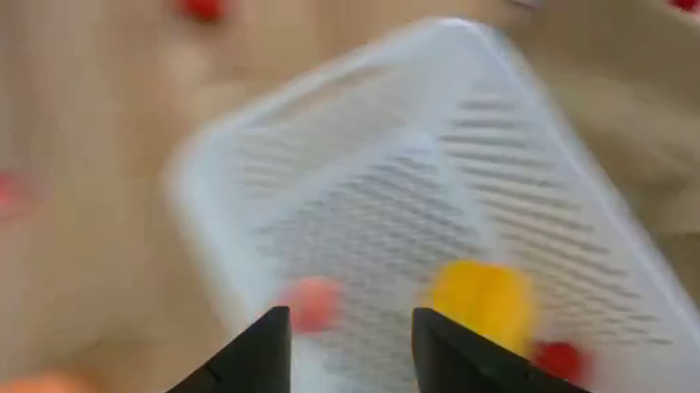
Question: If the yellow pepper at column 483, row 300 were pushed a little toward the left edge of the frame, would it get farther from the centre?
Answer: no

Question: A point one quarter of the way from the yellow pepper at column 483, row 300 toward the pink berry lies on which side of the yellow pepper at column 483, row 300, left or right?
Answer: left

